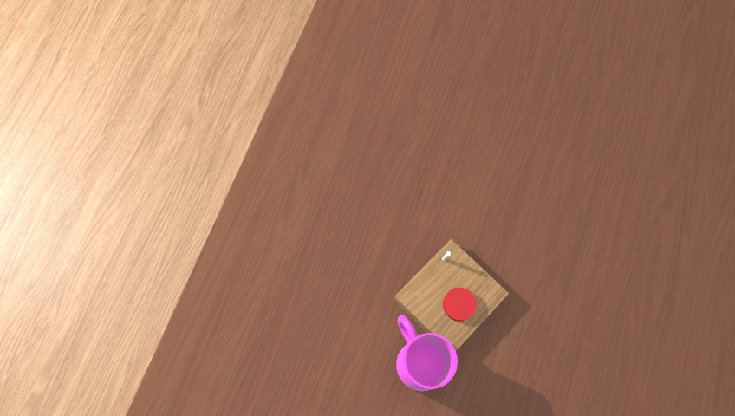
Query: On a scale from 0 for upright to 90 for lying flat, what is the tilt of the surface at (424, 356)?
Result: approximately 90°
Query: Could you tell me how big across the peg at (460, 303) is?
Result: approximately 1.9 inches
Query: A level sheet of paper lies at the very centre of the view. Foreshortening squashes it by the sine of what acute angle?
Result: approximately 72°
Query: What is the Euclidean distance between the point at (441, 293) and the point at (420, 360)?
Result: approximately 3.9 inches
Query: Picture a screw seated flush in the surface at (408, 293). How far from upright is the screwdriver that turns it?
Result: approximately 0°
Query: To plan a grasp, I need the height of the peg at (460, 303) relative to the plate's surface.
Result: approximately 0.4 inches
